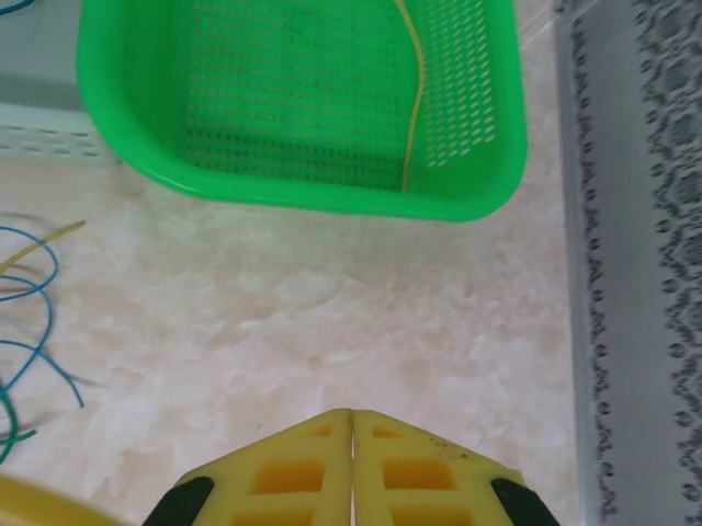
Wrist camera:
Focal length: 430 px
[request] Who is nearer to the camera, the spot at (672, 482) or the spot at (199, 232)?
[reply] the spot at (199, 232)
[request] Depth reading at the spot at (606, 223) (cm)? Round it.
[reply] 47 centimeters
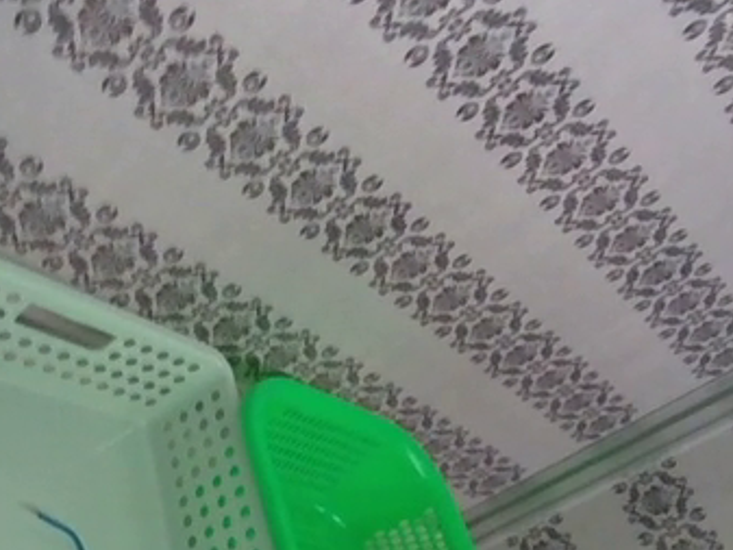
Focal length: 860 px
[request] Who is nearer to the camera, the spot at (457, 196) or the spot at (253, 520)?
[reply] the spot at (253, 520)
[request] Depth reading at the spot at (307, 294) (cm)? Round it.
[reply] 65 centimeters
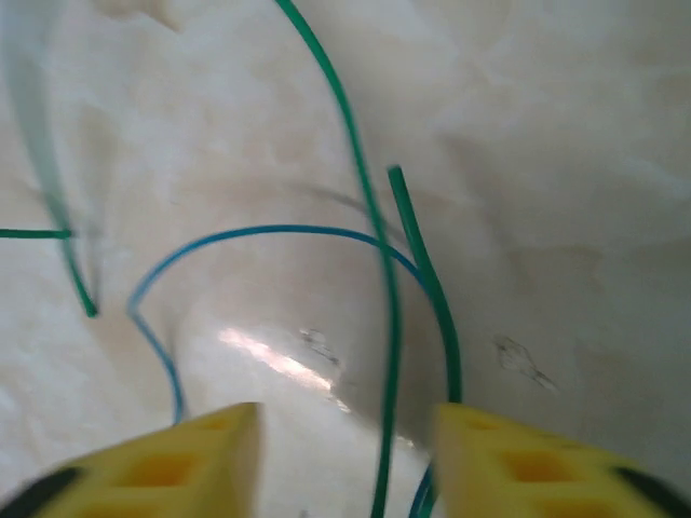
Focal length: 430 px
[request] Who is nearer to the camera, the spot at (688, 175) or the spot at (254, 167)?
[reply] the spot at (688, 175)
[request] Depth reading at the spot at (639, 182) (cm)? Round it.
[reply] 9 centimeters
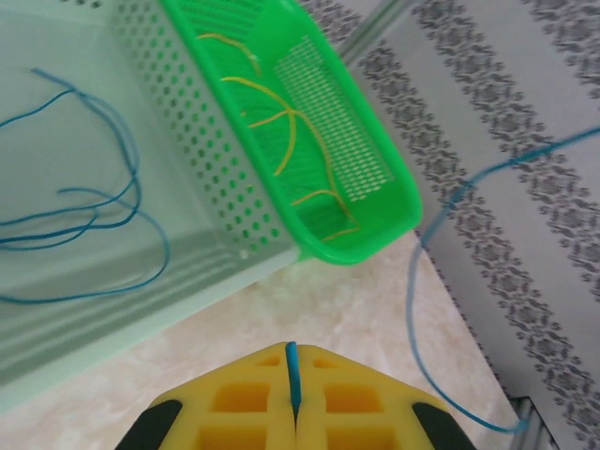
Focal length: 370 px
[request] Who is nearer to the camera, the spot at (413, 108) or the spot at (415, 408)?
[reply] the spot at (415, 408)
[request] Depth reading at the spot at (517, 234) (cm)? Round it.
[reply] 61 centimeters
